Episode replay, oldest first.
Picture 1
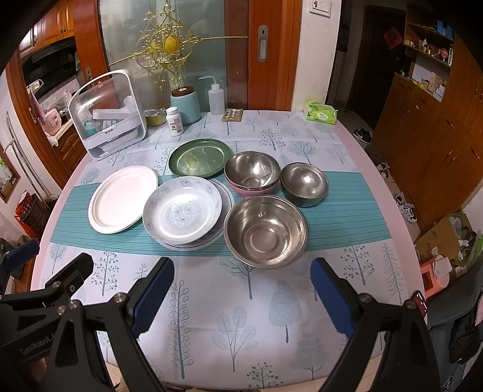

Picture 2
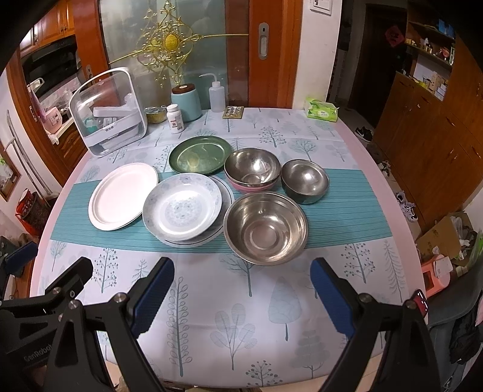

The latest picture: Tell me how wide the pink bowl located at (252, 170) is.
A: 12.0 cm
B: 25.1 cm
A
